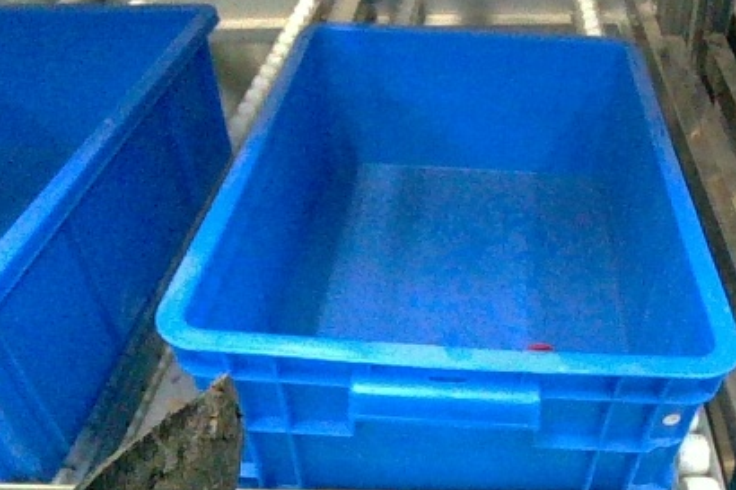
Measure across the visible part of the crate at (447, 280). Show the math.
Actual size ~ 32.6 cm
Edge pixels: (187, 253), (713, 266)
Apparent size = sqrt((713 - 187)**2 + (266 - 253)**2) = 526 px
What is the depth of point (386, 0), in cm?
121.3
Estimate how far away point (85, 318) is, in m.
0.513
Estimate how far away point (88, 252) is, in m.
0.514
